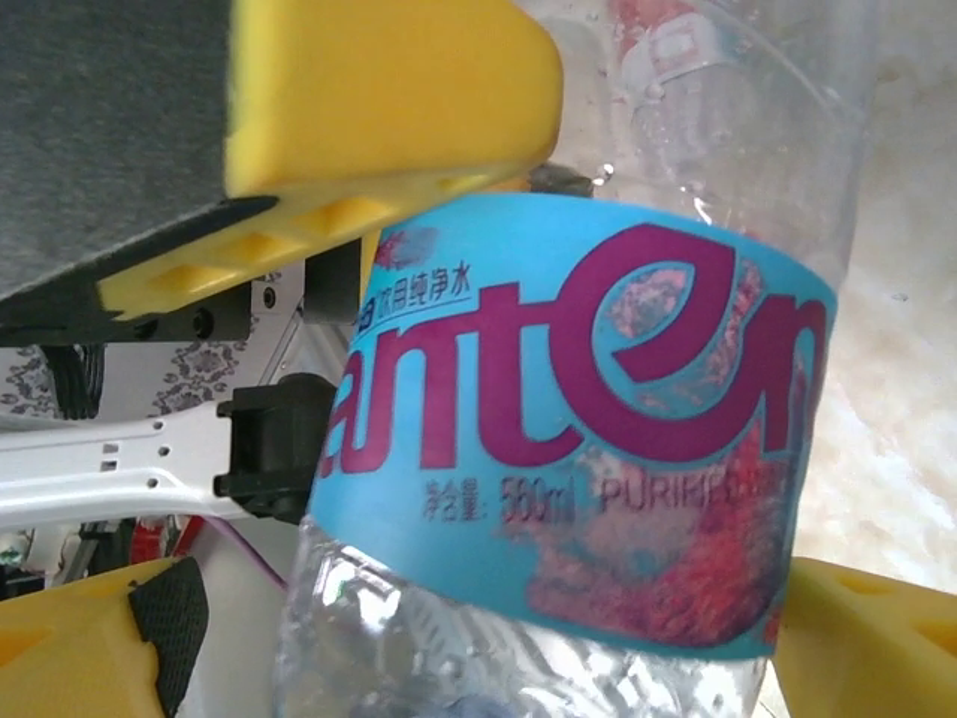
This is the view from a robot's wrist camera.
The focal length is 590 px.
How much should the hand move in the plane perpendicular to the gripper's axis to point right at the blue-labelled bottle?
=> 0.7 centimeters to the right / 2.7 centimeters up.
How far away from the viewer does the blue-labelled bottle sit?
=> Approximately 6.6 centimeters.
